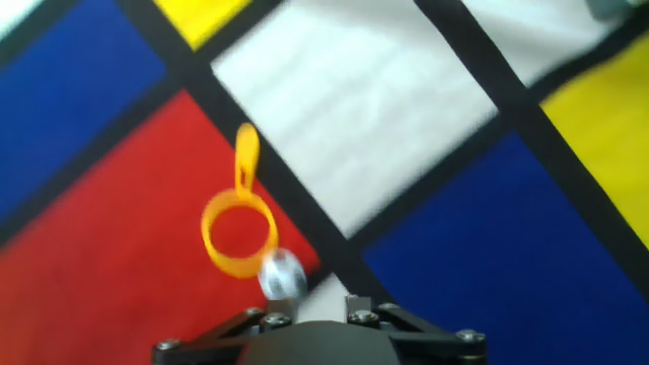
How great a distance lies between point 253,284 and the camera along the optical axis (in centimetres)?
37.1

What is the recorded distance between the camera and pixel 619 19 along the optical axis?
1.169 feet

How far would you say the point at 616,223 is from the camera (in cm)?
36.6

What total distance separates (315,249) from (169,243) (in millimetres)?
118

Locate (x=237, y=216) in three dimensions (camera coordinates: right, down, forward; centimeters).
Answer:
(-7.2, 3.1, 36.9)

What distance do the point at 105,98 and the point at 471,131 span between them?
0.953 feet

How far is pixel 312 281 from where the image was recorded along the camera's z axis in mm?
371

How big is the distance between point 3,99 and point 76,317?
184mm

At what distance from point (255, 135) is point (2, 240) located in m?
0.222

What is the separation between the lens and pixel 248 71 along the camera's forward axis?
36.3 cm

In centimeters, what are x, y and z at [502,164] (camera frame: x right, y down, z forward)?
(13.9, -1.1, 36.4)

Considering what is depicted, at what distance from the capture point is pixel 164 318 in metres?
0.373

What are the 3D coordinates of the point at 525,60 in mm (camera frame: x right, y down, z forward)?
(155, -92, 360)

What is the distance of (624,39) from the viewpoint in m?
0.357

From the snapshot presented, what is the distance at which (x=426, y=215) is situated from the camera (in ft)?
1.205

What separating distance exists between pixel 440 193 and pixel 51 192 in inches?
12.28

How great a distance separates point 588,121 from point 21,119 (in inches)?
17.67

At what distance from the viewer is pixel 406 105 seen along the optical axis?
1.190 ft
